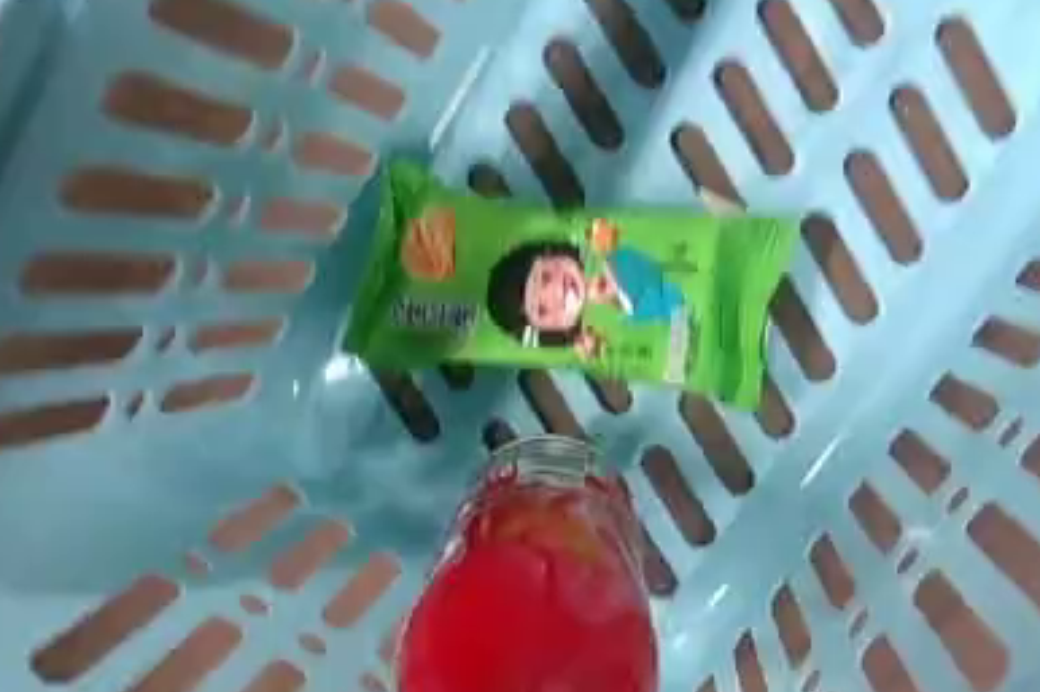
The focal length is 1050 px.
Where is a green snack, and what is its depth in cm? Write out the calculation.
Pixel: (650, 294)
Edges: (370, 262), (767, 320)
Size in pixels = √((767 − 370)² + (320 − 262)²) = 401 px
Actual size ≈ 11.5 cm
Depth = focal length × actual size / size in pixels = 1050 × 11.5 / 401 = 30.1 cm
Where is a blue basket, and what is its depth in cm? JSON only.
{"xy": [74, 531], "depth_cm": 24.4}
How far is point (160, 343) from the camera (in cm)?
25.8
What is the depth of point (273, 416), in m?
0.34
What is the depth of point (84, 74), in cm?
17.8
